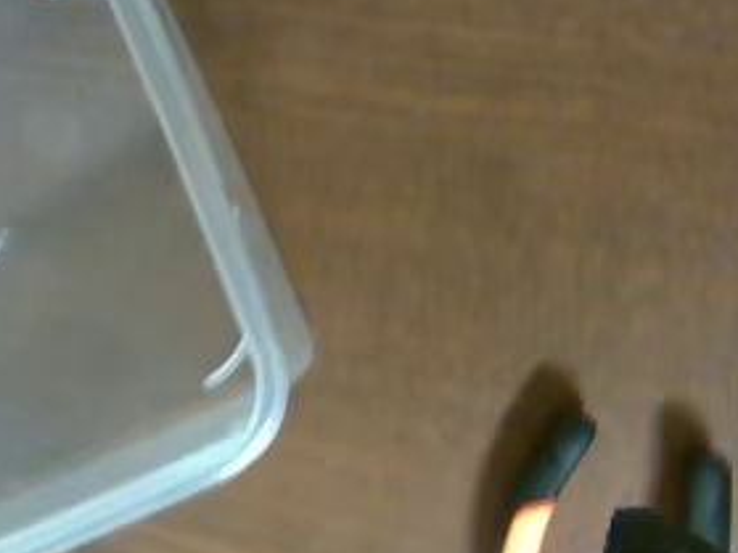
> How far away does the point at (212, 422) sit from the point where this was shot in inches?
10.7 in
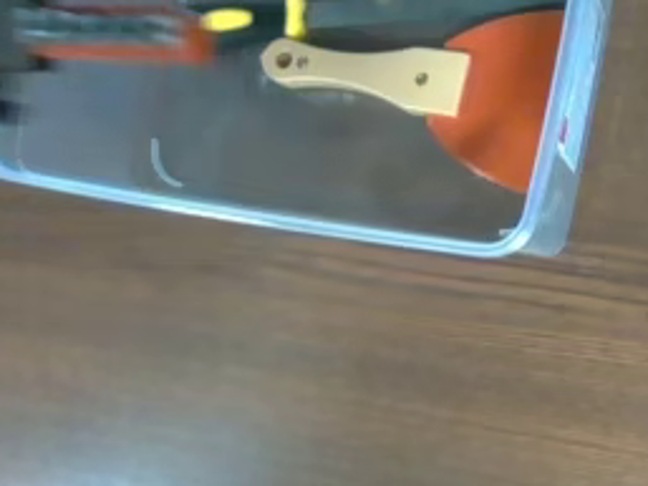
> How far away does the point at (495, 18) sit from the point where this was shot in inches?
17.7 in
